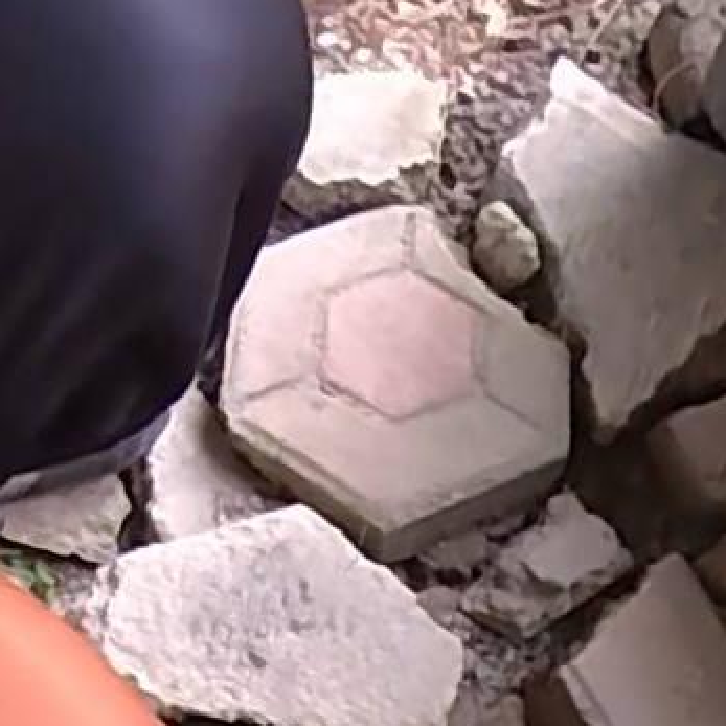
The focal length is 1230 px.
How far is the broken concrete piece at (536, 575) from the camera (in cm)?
70.2
